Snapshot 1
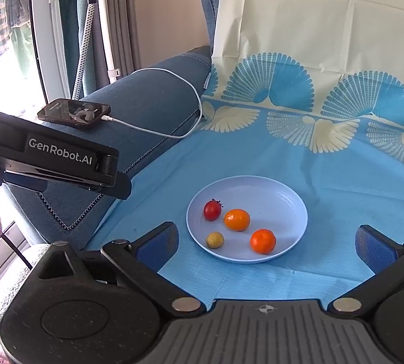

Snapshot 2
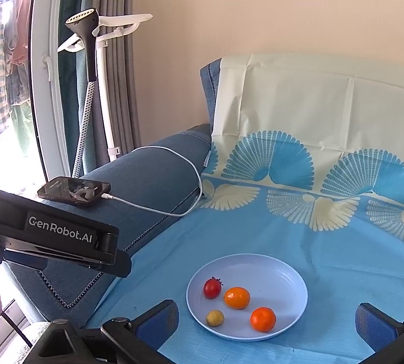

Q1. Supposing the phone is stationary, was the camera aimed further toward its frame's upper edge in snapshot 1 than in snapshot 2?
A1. no

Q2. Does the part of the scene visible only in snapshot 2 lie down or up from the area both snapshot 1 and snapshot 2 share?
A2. up

